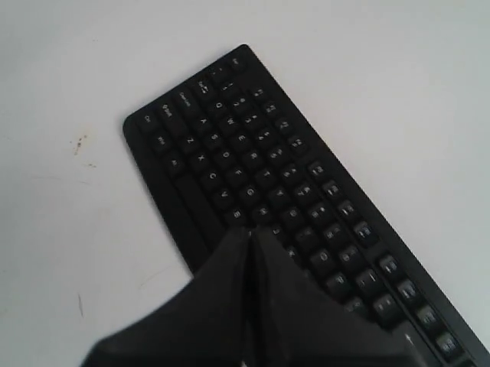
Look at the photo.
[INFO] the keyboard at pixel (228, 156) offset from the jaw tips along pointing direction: 7.7 in
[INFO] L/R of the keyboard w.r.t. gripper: left
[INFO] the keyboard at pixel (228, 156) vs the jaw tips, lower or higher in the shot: higher
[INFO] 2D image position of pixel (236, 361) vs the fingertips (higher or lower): lower
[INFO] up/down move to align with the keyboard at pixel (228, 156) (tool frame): down: 1.0 in
